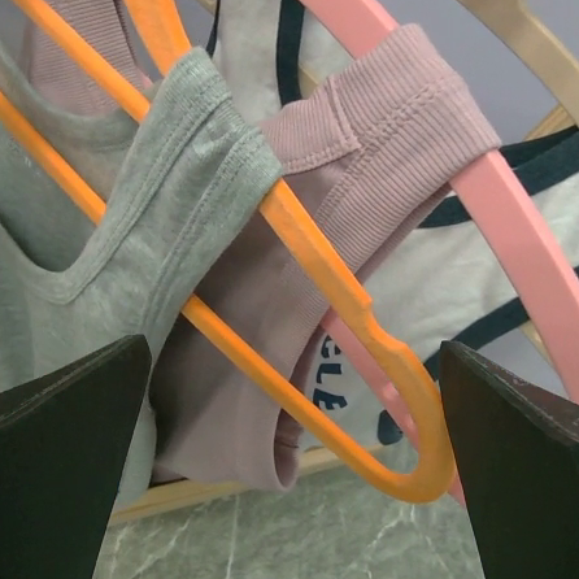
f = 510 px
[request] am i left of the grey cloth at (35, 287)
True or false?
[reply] false
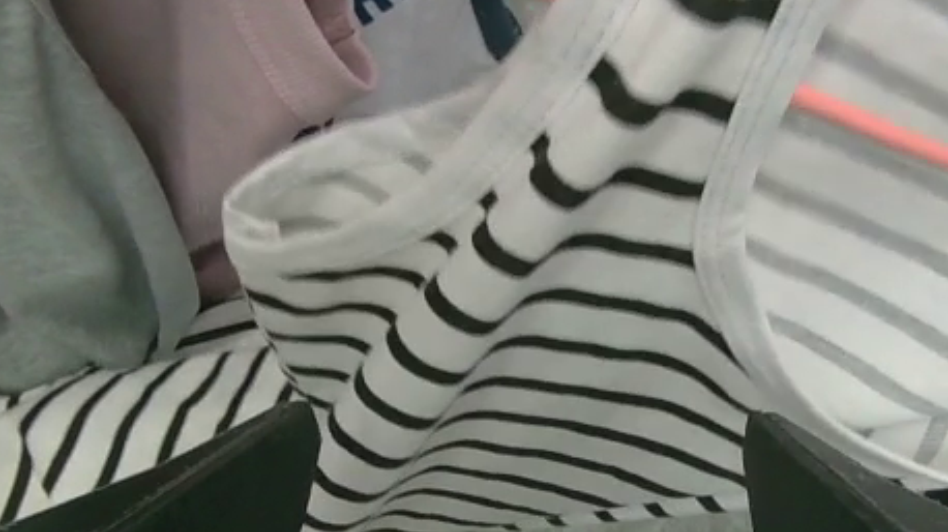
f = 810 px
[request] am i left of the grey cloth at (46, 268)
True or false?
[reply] false
